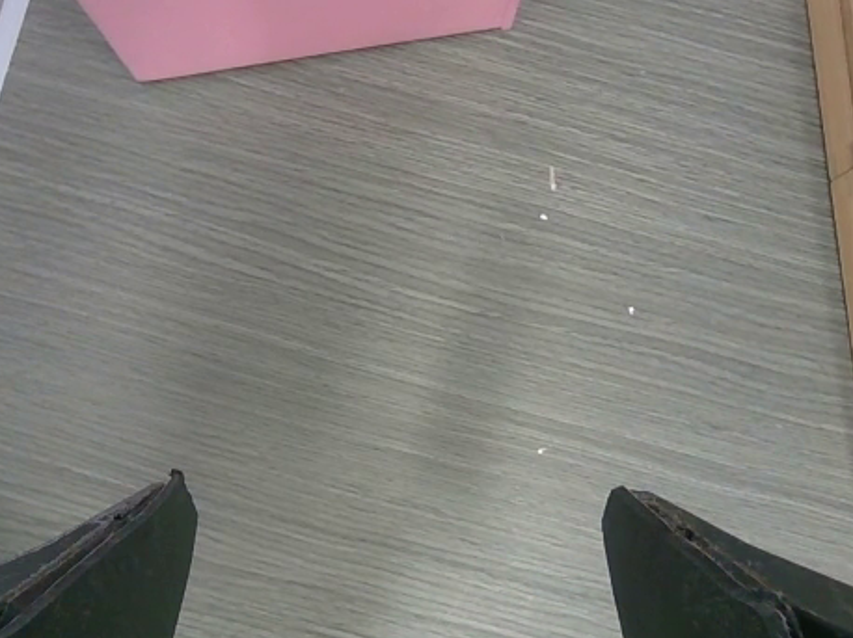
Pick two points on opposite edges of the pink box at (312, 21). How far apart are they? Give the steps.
Real size ≈ 16.9 cm
Endpoints: (94, 21), (513, 21)
Apparent size = 513 - 94 = 419 px
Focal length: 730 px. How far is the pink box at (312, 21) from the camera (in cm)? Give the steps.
Depth = focal length × real size / apparent size = 730 × 16.9 / 419 = 29.4 cm
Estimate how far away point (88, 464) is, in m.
0.311
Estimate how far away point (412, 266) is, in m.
0.317
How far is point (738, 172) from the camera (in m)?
0.322
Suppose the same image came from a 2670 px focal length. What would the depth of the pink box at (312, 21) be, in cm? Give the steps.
Depth = focal length × real size / apparent size = 2670 × 16.9 / 419 = 107.7 cm
